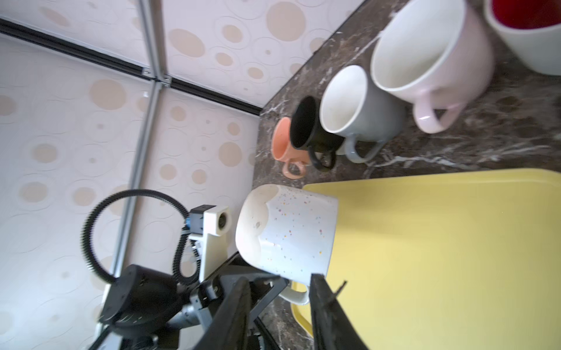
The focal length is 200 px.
If a waterline drawn on the image rose steadily from its bottom edge, which of the orange mug at (285, 153) or the speckled white mug at (285, 231) would it reach last? Return JSON. -> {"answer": "the orange mug"}
Towing the speckled white mug at (285, 231) and the orange mug at (285, 153) away from the lens together, is the speckled white mug at (285, 231) the trailing one? Return JSON. -> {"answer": "yes"}
Making a collage where they overlap and the real depth order is kept, which of the black mug at (310, 139) or the speckled white mug at (285, 231) goes behind? Return JSON. -> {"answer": "the black mug"}
